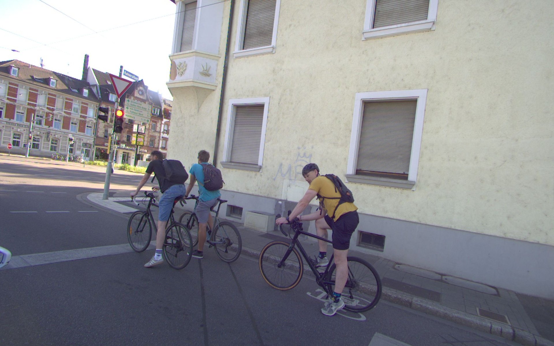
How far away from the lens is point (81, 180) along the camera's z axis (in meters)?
15.9

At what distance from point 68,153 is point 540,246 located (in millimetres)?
67310

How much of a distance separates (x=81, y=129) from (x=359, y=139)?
6008cm

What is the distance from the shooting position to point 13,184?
10.9 meters

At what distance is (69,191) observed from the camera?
11.1 meters

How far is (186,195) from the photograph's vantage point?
4562mm

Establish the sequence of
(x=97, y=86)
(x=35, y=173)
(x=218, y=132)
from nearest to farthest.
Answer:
1. (x=218, y=132)
2. (x=35, y=173)
3. (x=97, y=86)

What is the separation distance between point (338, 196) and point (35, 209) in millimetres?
7708

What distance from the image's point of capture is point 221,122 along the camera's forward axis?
9.03 meters

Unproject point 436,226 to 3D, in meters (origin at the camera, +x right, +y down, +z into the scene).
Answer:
(3.24, 0.91, 5.81)

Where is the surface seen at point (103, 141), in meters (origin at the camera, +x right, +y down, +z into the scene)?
(-34.32, -7.38, 55.77)

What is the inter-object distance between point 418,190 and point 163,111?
229 feet

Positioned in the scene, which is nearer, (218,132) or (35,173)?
(218,132)

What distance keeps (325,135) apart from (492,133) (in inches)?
134

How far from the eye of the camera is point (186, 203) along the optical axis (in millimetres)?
4439

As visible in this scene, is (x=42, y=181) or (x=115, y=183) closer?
(x=42, y=181)

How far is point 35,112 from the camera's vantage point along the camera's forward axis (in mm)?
46493

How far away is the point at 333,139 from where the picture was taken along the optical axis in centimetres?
706

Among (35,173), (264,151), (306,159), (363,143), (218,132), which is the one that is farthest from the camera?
(35,173)

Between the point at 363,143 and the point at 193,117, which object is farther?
the point at 193,117

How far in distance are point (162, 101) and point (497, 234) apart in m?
72.5

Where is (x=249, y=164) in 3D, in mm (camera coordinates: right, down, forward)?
(-856, -479, 8545)

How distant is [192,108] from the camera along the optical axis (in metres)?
9.68
